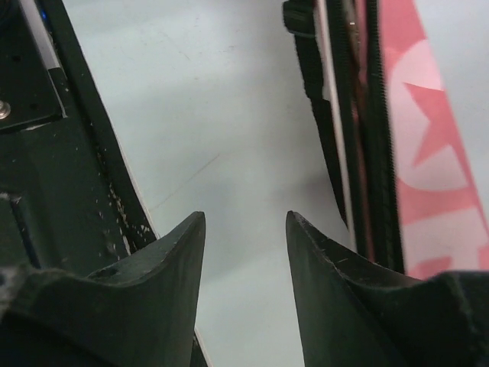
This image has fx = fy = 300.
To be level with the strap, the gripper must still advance 10.0 centimeters.
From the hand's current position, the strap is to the right.
